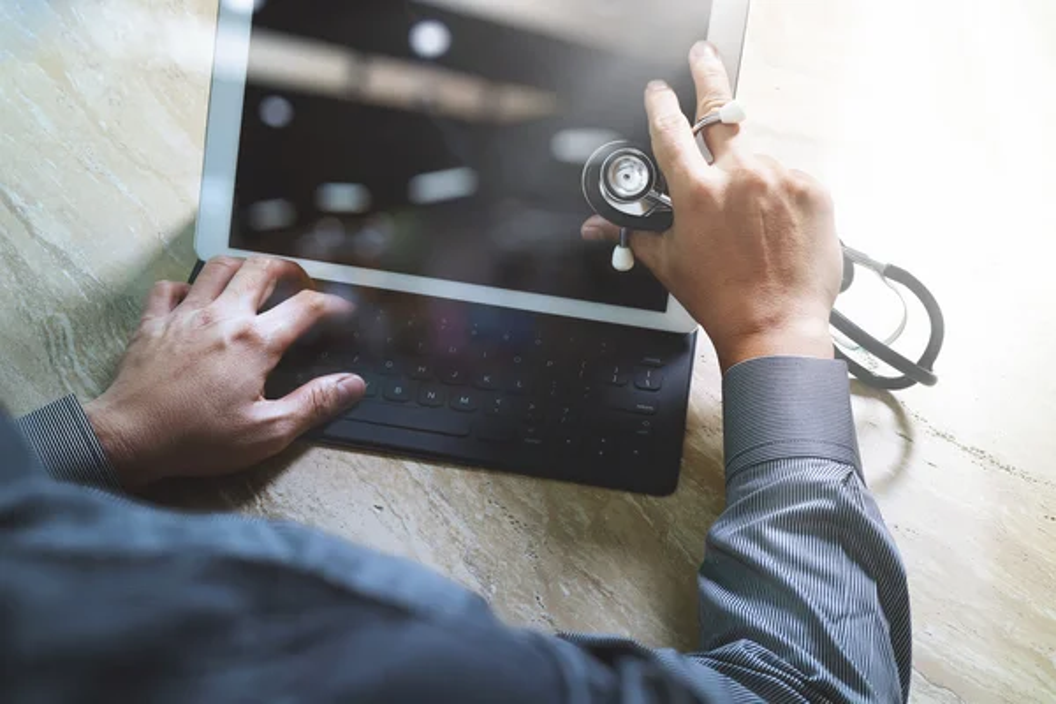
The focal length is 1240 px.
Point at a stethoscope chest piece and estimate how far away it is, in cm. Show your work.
Pixel: (627, 189)
Edges: (594, 154), (667, 229)
Size in the image = √((667 - 594)² + (229 - 154)²) = 105 px
Physical size ≈ 6.2 cm
Distance from the camera = focal length · physical size / size in the image = 1240 · 6.2 / 105 = 73.2 cm
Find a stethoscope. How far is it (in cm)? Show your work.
Pixel: (653, 210)
Edges: (590, 157), (935, 358)
Size in the image = √((935 - 590)² + (358 - 157)²) = 399 px
Physical size ≈ 23.4 cm
Distance from the camera = focal length · physical size / size in the image = 1240 · 23.4 / 399 = 72.7 cm
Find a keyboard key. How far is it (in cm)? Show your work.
Pixel: (409, 419)
Edges: (338, 421), (469, 425)
Size in the image = √((469 - 338)² + (425 - 421)²) = 131 px
Physical size ≈ 7.8 cm
Distance from the camera = focal length · physical size / size in the image = 1240 · 7.8 / 131 = 73.8 cm
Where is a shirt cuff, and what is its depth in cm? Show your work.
Pixel: (787, 412)
Edges: (724, 414), (850, 410)
Size in the image = √((850 - 724)² + (414 - 410)²) = 126 px
Physical size ≈ 7.1 cm
Distance from the camera = focal length · physical size / size in the image = 1240 · 7.1 / 126 = 69.9 cm
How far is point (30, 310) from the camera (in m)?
0.77
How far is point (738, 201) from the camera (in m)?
0.72
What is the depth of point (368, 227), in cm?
75.7
